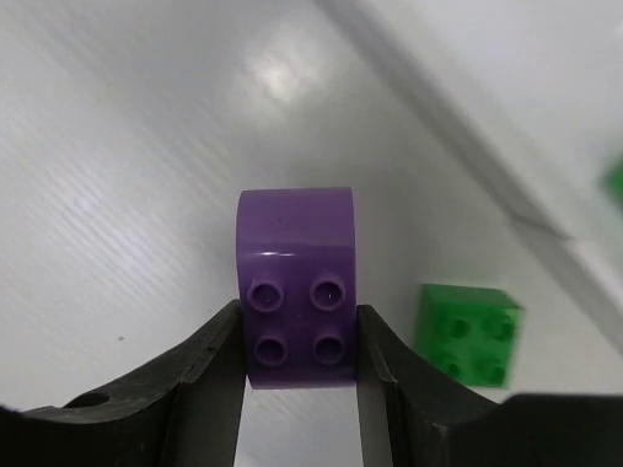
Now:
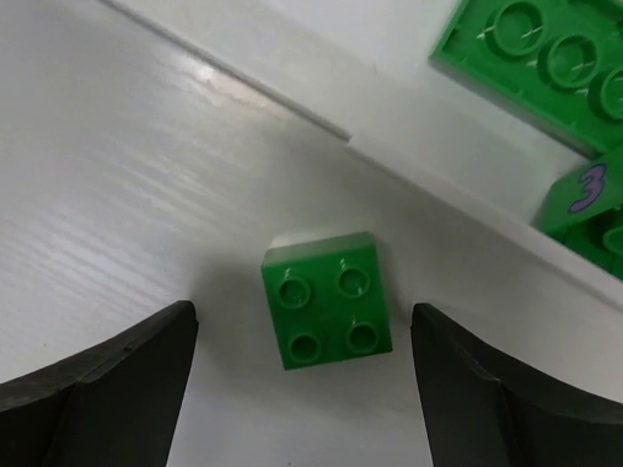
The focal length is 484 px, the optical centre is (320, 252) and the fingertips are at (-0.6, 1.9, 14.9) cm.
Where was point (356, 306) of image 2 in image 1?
[498, 351]
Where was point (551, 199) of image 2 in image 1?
out of view
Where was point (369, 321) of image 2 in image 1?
[503, 364]
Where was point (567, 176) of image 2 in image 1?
out of view
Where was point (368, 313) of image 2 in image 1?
[502, 358]
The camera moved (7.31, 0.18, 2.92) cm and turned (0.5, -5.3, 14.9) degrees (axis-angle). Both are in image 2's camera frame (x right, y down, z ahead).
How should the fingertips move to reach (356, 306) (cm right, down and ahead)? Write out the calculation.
Match in image 1: (498, 351)
Lens distortion: small
Corrected for the turn = (498, 351) rotated by (-0.5, 5.3, -14.9) degrees = (572, 302)
Parallax in x = 572 - 356 = 216 px
Pixels from centre = 572 - 320 = 252 px
Depth = (focal length * move right - pixels from centre * move ahead) / parallax = (484 * 7.31 - 252 * 2.92) / 216 = (3538.04 - 735.84) / 216 = 2802.2 / 216 = 13.0 cm
Right of the camera = (x - centre x) * depth / focal length = (356 - 320) * 13.0 / 484 = 1.0 cm
Down from the camera = (y - centre y) * depth / focal length = (306 - 252) * 13.0 / 484 = 1.5 cm
Offset = (right, down, depth) - fingertips = (1.0, 1.5, 13.0) - (-0.6, 1.9, 14.9) = (1.6, -0.4, -1.9) cm
Would closing now pinch that exact spot? maybe
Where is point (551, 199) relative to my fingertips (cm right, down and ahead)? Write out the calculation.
Match in image 1: out of view, so can't triangulate
Depth ~ 13.3 cm
Right of the camera = (x - centre x) * depth / focal length = (551 - 320) * 13.3 / 484 = 6.3 cm
Down from the camera = (y - centre y) * depth / focal length = (199 - 252) * 13.3 / 484 = -1.5 cm
Offset = (right, down, depth) - fingertips = (6.3, -1.5, 13.3) - (-0.6, 1.9, 14.9) = (6.9, -3.4, -1.6) cm
Would closing now pinch that exact spot? no
